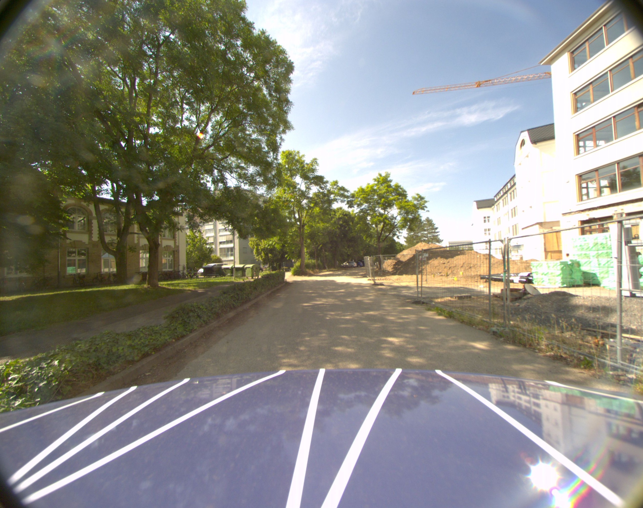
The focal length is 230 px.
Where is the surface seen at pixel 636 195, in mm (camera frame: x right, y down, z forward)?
(23100, -4476, 16615)

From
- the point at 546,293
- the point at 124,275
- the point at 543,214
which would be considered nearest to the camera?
the point at 546,293

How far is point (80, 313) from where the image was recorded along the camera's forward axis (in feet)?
23.9

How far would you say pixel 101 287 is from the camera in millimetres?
16445

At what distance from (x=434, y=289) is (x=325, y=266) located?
23.9 meters

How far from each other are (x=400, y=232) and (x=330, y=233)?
892 centimetres

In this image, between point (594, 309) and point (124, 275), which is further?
point (124, 275)

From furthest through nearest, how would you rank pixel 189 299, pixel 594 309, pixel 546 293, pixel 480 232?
pixel 480 232 → pixel 546 293 → pixel 189 299 → pixel 594 309

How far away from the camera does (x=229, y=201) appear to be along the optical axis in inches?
335

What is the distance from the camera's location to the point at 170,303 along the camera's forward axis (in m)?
9.10

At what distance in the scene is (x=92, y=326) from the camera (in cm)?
604

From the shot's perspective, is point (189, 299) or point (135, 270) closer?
point (189, 299)

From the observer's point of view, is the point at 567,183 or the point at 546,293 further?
the point at 567,183

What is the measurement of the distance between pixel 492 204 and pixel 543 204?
4575 cm

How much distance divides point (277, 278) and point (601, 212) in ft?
88.1

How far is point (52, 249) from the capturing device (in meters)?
10.6

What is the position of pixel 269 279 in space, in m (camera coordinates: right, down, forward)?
(-2.95, 1.28, 12.44)

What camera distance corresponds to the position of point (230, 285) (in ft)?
52.5

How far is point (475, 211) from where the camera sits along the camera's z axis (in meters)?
75.4

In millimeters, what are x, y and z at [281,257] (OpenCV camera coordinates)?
(-7480, 256, 41150)

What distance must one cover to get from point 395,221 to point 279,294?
57.3ft

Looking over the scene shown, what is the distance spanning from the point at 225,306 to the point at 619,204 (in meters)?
28.9

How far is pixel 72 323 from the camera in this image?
6.30 meters
